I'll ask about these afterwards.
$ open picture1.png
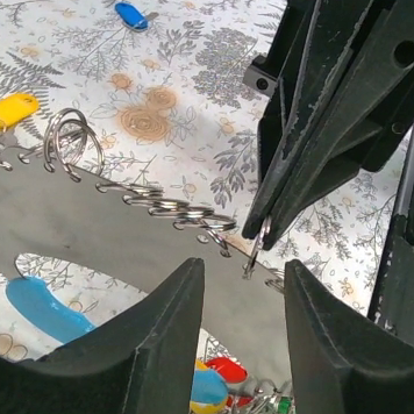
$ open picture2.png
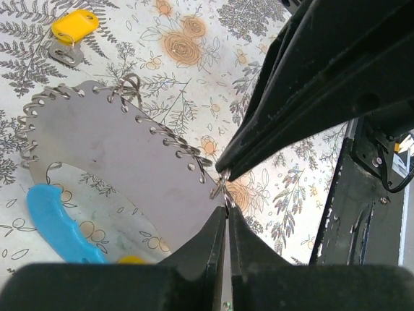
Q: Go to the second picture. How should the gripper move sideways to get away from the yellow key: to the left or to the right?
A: right
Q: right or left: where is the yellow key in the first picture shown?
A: left
